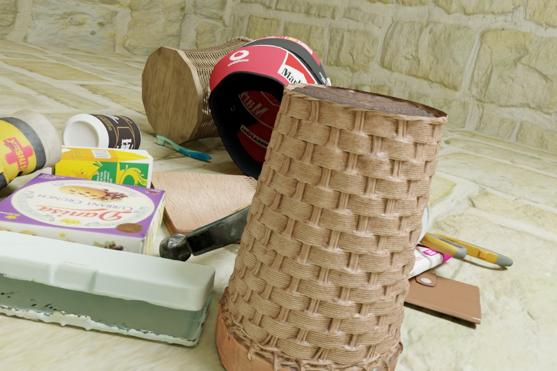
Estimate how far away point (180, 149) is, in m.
0.905
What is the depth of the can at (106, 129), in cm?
74.2
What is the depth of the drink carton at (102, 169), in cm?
62.6
